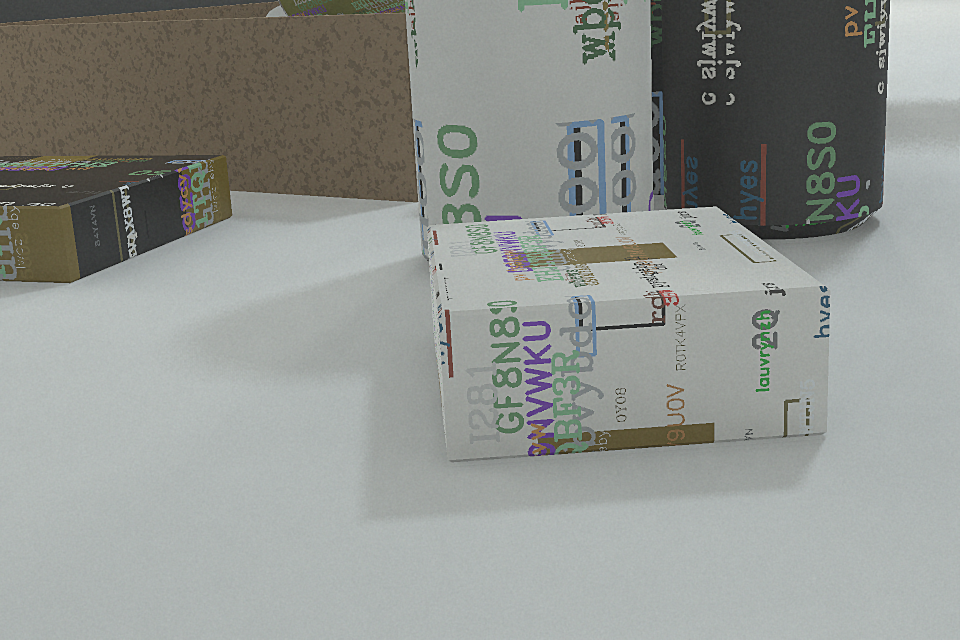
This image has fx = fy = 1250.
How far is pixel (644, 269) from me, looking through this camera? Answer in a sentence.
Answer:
From the viewpoint of this photo, pixel (644, 269) is 25.4 centimeters away.
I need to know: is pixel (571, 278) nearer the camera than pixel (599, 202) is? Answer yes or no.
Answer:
yes
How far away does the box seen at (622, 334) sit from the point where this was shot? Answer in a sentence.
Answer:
The distance from the camera to the box seen at (622, 334) is 23.4 centimeters.
